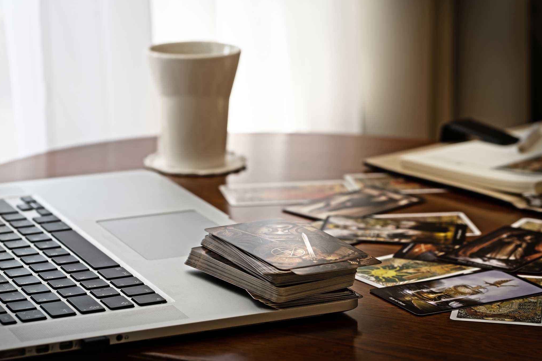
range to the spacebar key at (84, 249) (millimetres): 722
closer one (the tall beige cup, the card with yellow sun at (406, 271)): card with yellow sun
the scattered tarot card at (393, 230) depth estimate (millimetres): 811
